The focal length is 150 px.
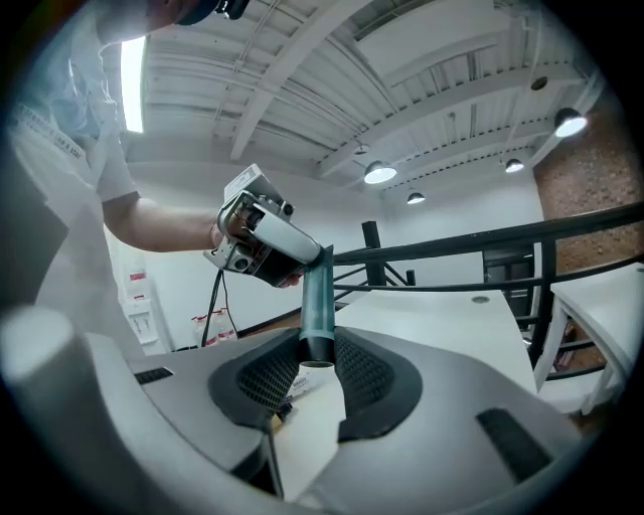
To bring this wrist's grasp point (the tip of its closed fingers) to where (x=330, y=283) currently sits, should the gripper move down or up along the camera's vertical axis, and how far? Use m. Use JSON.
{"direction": "up", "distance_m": 0.026}

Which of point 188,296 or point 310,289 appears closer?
point 310,289

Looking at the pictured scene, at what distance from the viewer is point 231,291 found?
2028mm

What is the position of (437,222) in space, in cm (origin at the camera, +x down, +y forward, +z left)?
(-98.8, 430.4, -396.6)

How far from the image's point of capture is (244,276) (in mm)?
2167

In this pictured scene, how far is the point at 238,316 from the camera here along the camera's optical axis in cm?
203.6

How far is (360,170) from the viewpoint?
3891mm

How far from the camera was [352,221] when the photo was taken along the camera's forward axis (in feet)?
13.177

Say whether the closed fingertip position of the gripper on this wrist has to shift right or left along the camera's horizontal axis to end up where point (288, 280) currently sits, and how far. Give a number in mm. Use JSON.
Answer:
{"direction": "left", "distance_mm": 34}

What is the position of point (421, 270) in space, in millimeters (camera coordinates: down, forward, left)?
(642, 4794, -3627)

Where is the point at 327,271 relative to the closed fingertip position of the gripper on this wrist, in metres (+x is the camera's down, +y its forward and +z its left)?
(-0.036, 0.028, -0.014)

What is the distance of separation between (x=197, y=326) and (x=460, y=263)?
651.1 cm

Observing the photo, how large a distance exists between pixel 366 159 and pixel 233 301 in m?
4.079

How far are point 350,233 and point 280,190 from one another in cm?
208.9

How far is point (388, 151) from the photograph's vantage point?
9.800 feet

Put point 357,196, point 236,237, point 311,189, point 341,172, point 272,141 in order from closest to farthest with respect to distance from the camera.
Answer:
point 236,237 → point 272,141 → point 311,189 → point 341,172 → point 357,196

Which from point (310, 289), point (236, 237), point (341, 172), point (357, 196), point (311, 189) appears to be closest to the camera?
point (310, 289)

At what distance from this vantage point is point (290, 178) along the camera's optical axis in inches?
112.34

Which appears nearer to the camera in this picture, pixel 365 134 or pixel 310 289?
pixel 310 289

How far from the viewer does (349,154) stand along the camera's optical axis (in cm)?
261.7

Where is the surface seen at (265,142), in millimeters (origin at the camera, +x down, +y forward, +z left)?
(-1930, 2237, 951)

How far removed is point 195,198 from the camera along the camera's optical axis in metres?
1.726

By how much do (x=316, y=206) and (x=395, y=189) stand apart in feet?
12.730

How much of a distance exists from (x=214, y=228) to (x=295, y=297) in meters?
2.637

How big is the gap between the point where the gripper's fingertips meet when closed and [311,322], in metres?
0.002

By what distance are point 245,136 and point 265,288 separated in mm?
2292

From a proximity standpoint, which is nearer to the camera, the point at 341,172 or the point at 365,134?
the point at 365,134
